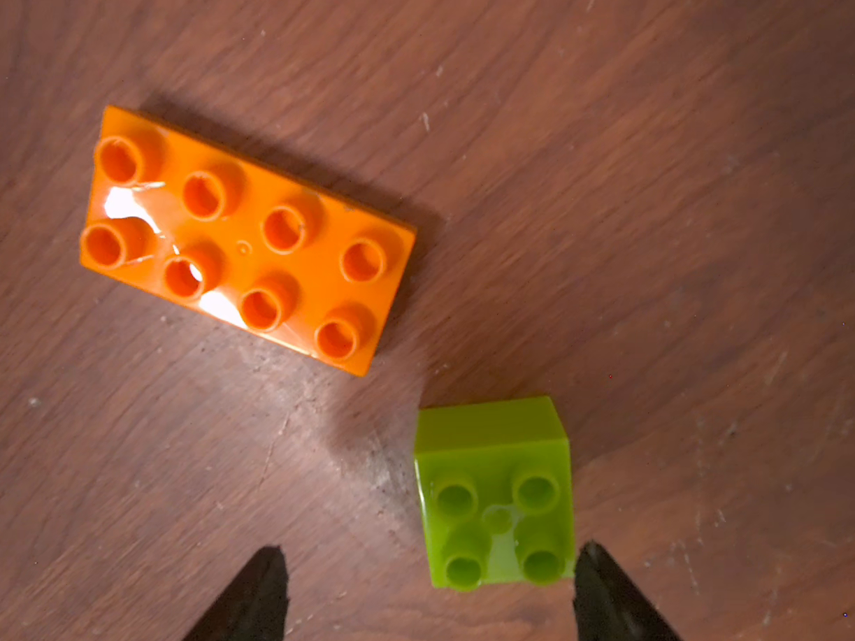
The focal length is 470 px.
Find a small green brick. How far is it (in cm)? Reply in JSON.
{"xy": [493, 499], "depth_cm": 9.9}
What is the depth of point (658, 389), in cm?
11.3
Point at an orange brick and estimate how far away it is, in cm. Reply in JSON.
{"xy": [246, 240], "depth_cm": 9.9}
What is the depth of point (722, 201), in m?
0.10
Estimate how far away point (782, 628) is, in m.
0.13
